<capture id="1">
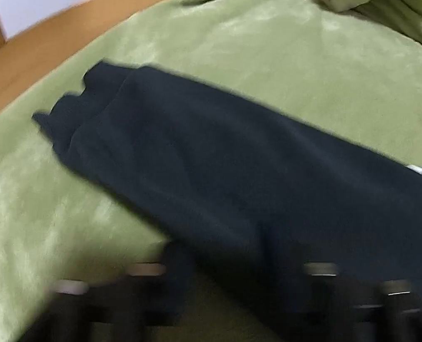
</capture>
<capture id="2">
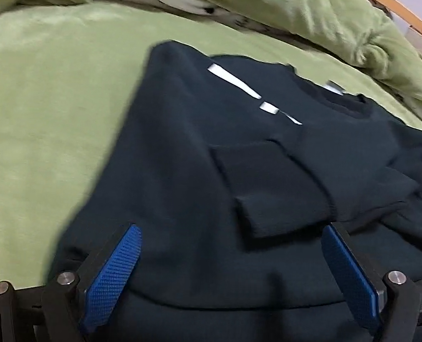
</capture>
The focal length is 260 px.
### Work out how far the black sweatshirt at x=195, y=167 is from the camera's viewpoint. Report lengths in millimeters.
170 mm

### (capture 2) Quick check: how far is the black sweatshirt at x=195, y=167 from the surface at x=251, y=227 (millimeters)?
56 mm

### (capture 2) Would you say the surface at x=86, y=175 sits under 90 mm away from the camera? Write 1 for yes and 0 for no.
0

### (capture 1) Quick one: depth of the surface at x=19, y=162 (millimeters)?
146 mm

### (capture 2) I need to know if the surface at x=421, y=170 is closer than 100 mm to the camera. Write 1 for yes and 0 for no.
0

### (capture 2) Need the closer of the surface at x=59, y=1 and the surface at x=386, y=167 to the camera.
the surface at x=386, y=167

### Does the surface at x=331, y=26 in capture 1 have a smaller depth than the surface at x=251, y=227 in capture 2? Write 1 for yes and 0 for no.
0

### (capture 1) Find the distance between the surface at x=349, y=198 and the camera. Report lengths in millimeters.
111 mm

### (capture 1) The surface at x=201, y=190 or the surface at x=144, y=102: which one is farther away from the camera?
the surface at x=144, y=102

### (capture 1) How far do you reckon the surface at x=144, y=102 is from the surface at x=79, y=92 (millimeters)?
89 mm

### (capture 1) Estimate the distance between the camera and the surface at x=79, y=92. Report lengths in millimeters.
198 mm

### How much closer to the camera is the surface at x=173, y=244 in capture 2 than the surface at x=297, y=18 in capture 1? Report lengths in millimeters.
128 mm

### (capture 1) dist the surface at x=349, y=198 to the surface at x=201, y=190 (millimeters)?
72 mm

